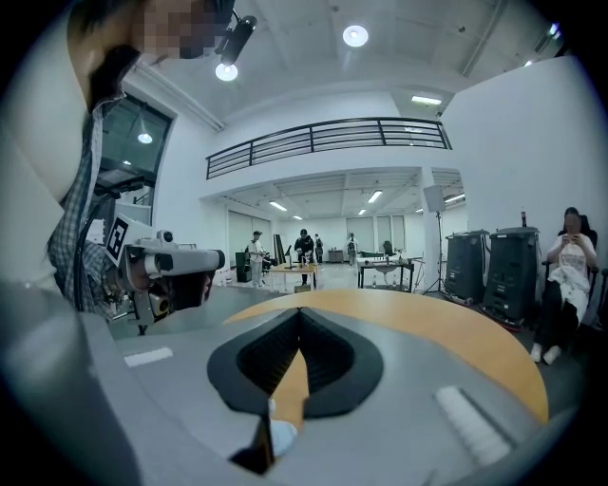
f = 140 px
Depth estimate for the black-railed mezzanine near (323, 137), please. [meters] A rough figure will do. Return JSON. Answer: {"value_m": 2.46}
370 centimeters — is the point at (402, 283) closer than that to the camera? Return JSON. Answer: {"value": true}
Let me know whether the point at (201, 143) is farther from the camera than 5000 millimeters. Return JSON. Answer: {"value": false}
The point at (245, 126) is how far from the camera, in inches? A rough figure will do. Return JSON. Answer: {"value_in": 113}
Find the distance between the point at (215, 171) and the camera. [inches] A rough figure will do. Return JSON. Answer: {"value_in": 118}
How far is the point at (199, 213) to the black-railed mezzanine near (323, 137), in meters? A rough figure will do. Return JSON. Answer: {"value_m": 3.33}
